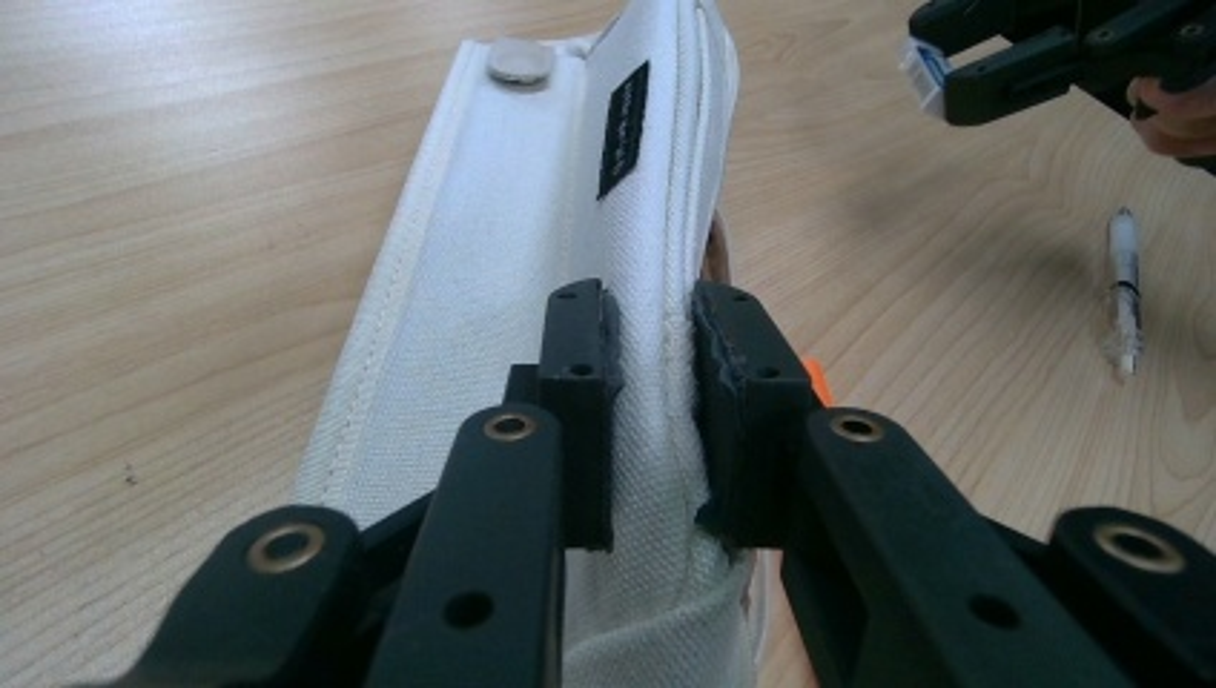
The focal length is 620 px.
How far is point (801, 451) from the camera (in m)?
0.08
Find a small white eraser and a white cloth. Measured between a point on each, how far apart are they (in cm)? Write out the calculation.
Small white eraser: pixel (520, 58), depth ≈ 25.6 cm
White cloth: pixel (509, 230), depth ≈ 21.2 cm
Gap across the image ≈ 7.9 cm
Depth gap = 25.6 - 21.2 = 4.4 cm
Distance = √(gap across the image² + depth gap²) = √(7.9² + 4.4²) = 9.0 cm
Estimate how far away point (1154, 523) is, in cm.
6.0
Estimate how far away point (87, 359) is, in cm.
15.8
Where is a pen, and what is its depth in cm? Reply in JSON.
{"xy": [1125, 345], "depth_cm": 28.7}
